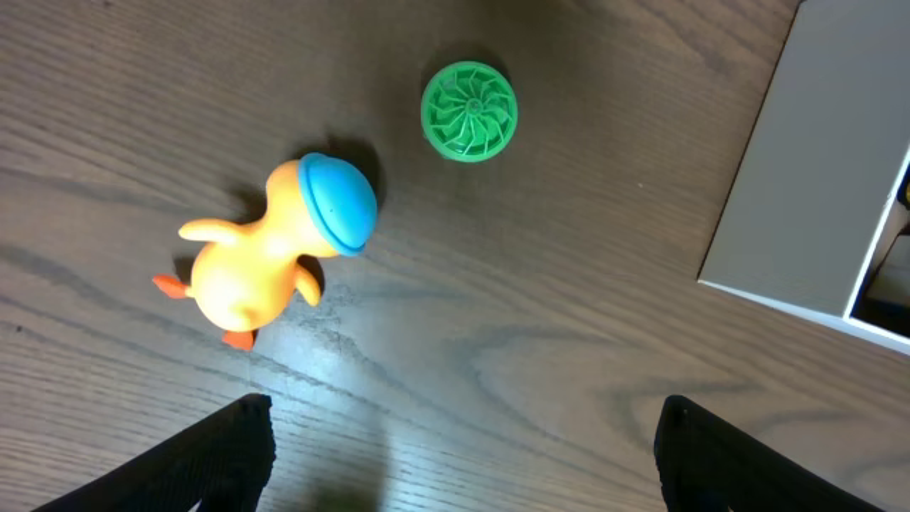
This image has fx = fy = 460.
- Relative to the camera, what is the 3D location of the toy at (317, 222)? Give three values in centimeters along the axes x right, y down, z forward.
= -6.4, -1.6, 21.2
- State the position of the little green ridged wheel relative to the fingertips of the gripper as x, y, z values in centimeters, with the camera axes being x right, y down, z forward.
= 0.7, -11.2, 14.3
